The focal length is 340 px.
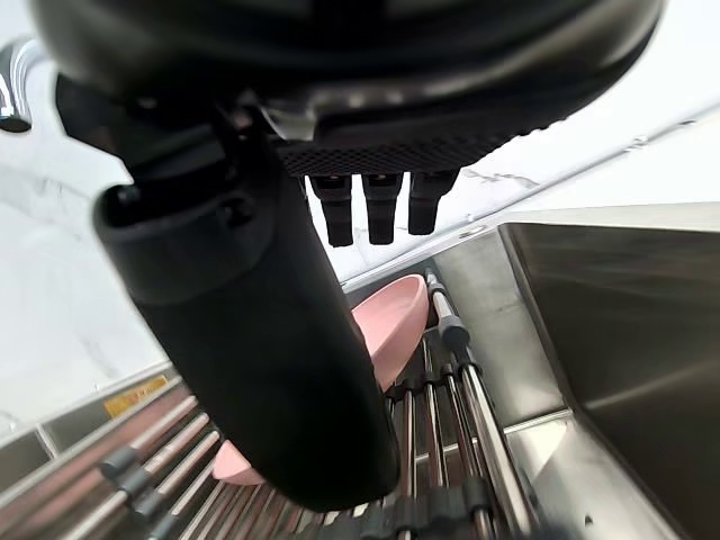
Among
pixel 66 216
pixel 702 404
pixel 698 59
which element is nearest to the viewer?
pixel 702 404

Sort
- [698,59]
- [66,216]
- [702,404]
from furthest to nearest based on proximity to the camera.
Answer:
[66,216], [698,59], [702,404]

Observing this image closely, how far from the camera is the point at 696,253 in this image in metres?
0.099

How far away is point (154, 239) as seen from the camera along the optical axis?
0.047 metres

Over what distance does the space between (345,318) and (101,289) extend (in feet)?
2.143

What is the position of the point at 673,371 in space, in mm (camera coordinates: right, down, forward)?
(125, 39, 136)

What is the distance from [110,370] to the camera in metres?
0.579

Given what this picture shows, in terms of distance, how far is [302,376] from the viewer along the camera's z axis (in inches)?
2.32

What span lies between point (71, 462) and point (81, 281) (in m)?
0.474

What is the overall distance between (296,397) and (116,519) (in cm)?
19.2

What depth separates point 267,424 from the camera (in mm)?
62

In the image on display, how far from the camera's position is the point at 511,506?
0.102m

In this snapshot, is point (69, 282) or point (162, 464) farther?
point (69, 282)

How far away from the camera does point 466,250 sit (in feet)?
1.015

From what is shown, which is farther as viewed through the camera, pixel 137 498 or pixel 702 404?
pixel 137 498

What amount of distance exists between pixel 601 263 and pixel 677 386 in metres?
0.058

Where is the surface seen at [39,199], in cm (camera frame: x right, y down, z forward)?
(-52.9, -12.3, 54.5)

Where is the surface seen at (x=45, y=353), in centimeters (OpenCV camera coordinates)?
(-56.9, 14.0, 59.8)

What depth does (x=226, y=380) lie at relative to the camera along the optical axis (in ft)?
0.187

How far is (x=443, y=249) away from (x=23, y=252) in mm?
705

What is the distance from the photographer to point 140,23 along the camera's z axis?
3.7cm

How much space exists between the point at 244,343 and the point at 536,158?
1.511 ft
